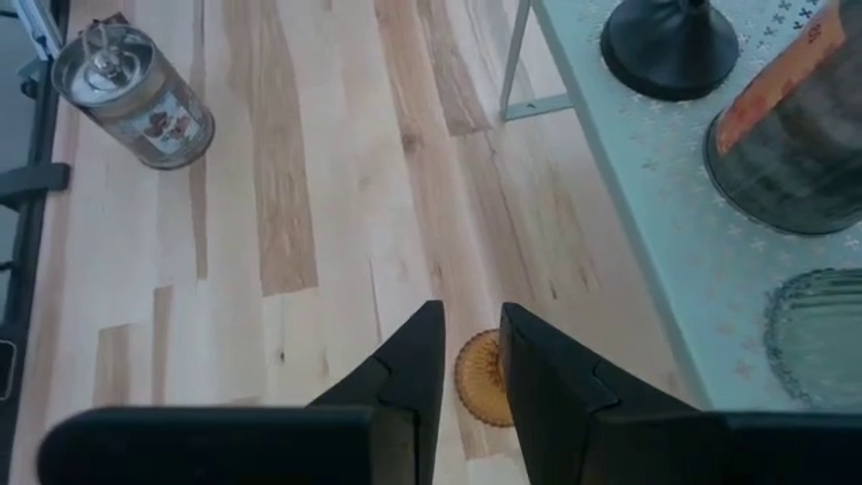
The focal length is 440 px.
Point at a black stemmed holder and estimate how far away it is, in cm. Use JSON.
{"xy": [668, 38], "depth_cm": 21.2}
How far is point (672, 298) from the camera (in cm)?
18.5
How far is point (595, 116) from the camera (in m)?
0.22
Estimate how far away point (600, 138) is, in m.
0.21
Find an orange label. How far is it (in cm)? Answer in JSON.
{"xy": [822, 39], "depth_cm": 14.7}
